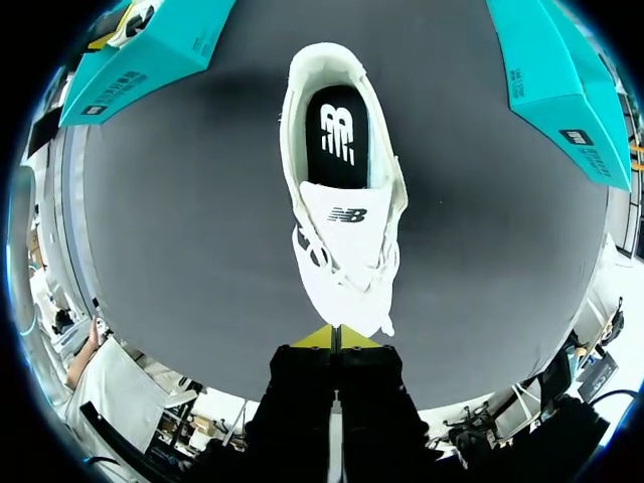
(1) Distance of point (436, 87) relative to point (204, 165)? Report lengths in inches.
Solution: 12.0
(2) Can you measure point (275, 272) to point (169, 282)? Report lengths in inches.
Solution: 8.4
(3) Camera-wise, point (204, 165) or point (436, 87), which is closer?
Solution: point (436, 87)
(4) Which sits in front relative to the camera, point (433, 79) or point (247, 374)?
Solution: point (433, 79)
